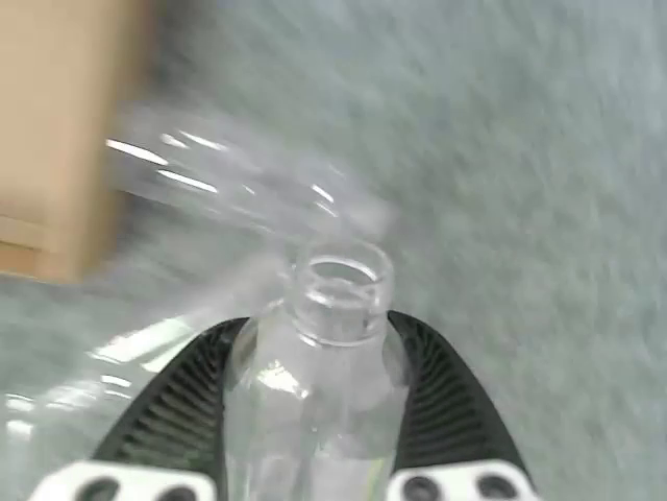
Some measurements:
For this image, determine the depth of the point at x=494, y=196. approximately 239 millimetres
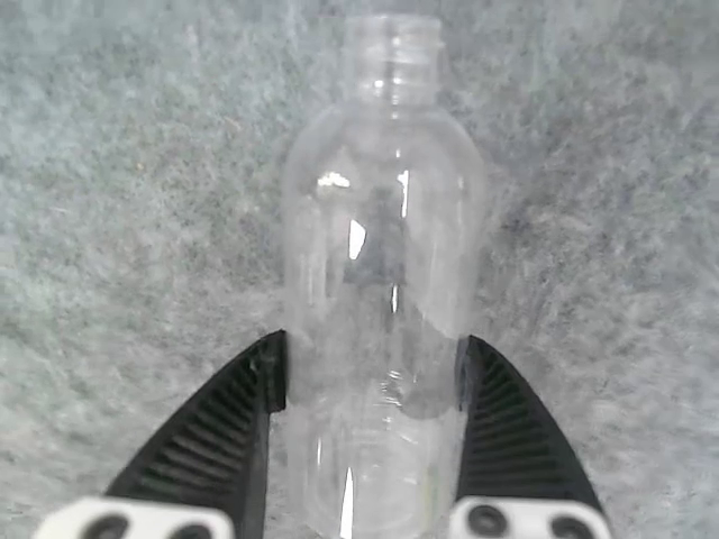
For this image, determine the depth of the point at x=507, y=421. approximately 99 millimetres
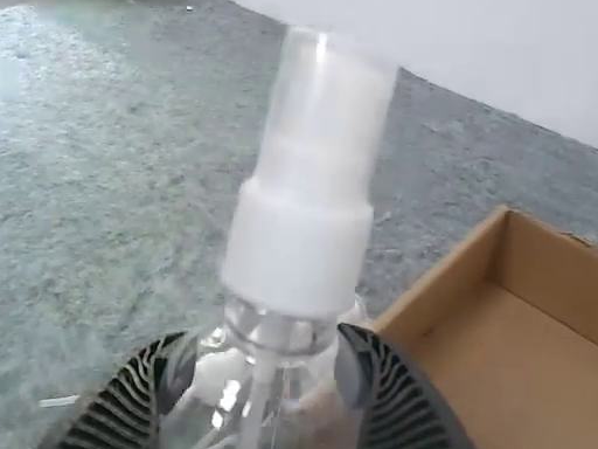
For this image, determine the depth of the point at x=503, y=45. approximately 487 millimetres
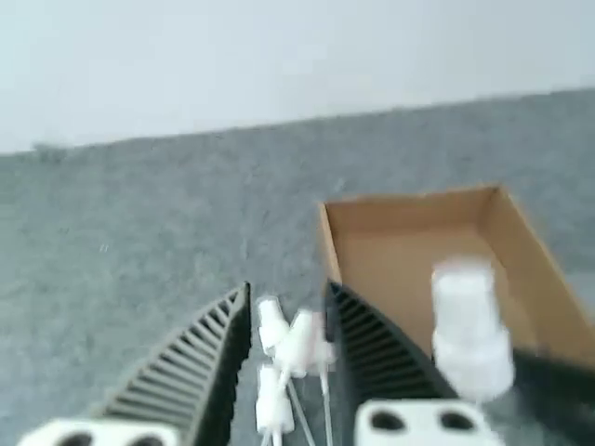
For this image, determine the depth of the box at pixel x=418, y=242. approximately 405 millimetres
